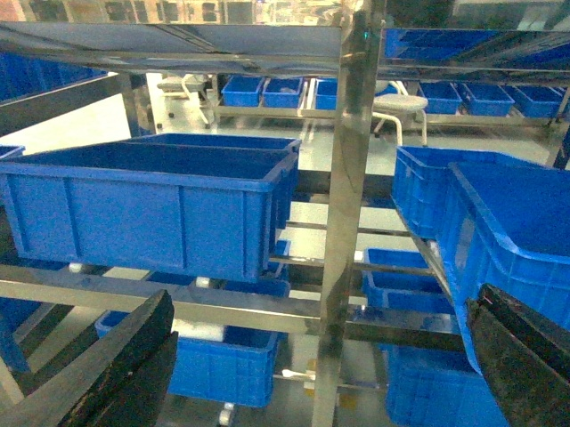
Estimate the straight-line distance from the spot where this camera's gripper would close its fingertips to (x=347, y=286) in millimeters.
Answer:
389

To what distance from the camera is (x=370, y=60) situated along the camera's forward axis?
346 mm

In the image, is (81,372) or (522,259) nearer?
(81,372)

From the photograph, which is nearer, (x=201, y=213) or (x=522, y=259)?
(x=522, y=259)

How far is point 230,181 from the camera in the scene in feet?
1.66

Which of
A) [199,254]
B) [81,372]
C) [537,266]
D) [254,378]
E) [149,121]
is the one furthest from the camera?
[149,121]

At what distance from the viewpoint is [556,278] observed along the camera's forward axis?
0.34 metres

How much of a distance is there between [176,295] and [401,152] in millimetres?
737

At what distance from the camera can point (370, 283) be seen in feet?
3.61

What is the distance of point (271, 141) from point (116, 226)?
0.67m

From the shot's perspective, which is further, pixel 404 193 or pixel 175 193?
pixel 404 193

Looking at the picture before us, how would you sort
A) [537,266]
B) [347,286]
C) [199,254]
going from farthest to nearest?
[199,254] → [347,286] → [537,266]

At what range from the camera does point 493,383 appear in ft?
0.30

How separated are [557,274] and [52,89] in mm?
1103

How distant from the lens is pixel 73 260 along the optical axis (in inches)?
23.98

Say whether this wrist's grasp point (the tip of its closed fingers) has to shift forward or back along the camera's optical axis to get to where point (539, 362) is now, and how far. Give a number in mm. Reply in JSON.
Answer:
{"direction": "back", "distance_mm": 24}

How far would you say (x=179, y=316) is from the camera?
0.55 metres

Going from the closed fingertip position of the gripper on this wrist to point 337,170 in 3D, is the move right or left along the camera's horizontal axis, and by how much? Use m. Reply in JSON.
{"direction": "right", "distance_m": 0.043}

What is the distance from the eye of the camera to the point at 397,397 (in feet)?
2.57

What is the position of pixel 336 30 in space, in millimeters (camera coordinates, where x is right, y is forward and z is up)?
(45, 363, 195)

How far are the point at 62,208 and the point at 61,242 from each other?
6.5 cm

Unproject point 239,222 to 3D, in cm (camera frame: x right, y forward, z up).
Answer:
(-7.9, 53.6, -0.1)

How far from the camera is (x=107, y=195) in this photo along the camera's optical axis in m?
0.55

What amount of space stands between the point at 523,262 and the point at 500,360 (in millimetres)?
311

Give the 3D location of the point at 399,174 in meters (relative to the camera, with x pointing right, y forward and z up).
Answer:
(0.303, 1.018, 0.135)

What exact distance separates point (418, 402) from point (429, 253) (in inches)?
12.95

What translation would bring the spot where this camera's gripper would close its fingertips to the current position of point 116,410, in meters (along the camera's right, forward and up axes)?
(-0.044, -0.028, -0.015)
